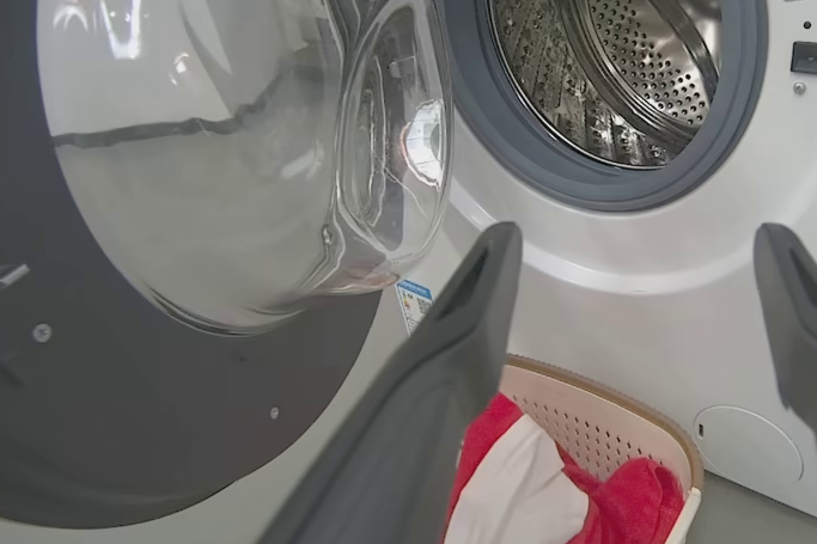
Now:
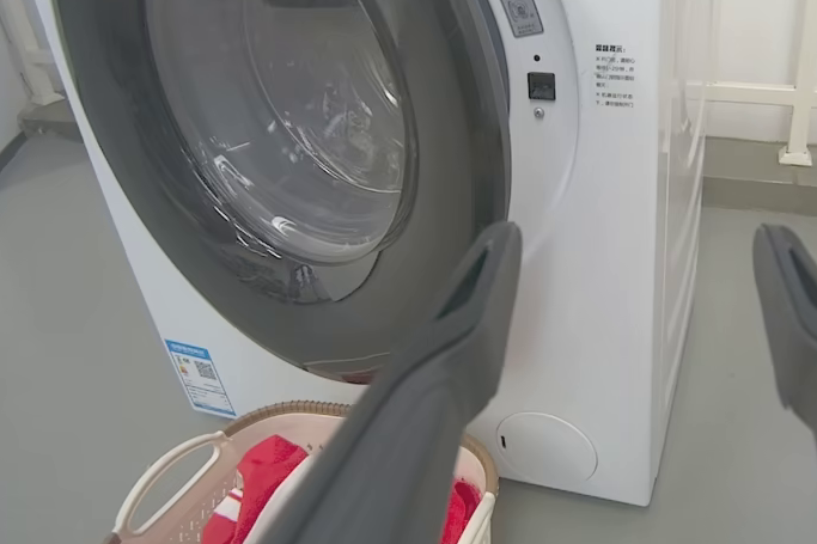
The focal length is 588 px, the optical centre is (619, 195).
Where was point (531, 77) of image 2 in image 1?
[797, 46]
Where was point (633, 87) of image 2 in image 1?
out of view
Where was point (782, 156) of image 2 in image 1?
out of view
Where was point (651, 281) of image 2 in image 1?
out of view
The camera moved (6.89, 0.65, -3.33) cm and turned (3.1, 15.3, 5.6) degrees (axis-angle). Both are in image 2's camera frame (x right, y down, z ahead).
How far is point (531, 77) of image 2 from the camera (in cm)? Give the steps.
Match in image 1: (797, 46)
Lens distortion: small
With the camera's turn undone = (797, 46) rotated by (-3.1, -15.3, -5.6) degrees = (621, 76)
Parallax in x = 621 - 531 = 90 px
Pixels from centre = 621 - 619 = 2 px
Depth = (focal length × move right - pixels from centre × move ahead) / parallax = (588 × 6.89 - 2 × (-3.33)) / 90 = (4051.32 - (-6.66)) / 90 = 4057.98 / 90 = 45.1 cm
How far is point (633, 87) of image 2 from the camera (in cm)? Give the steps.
Match in image 1: out of view, so can't triangulate
Estimated depth ≈ 41.9 cm
